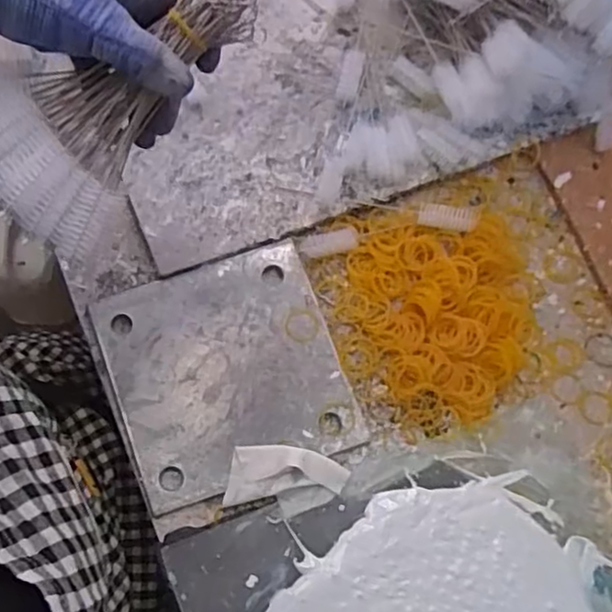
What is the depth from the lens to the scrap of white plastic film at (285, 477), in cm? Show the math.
Opposite edges: (229, 470), (346, 483)
Actual span across the view ~ 9.5 cm
Span in the image = sqrt((346 - 229)**2 + (483 - 470)**2) = 118 px
Focal length ~ 650 px
Depth = focal length * actual span / span in the image = 650 * 9.5 / 118 = 52.3 cm
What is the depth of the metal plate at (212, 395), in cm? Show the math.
Opposite edges: (121, 415), (331, 340)
Actual span across the view ~ 19.1 cm
Span in the image = sqrt((331 - 121)**2 + (415 - 340)**2) = 223 px
Depth = focal length * actual span / span in the image = 650 * 19.1 / 223 = 55.7 cm
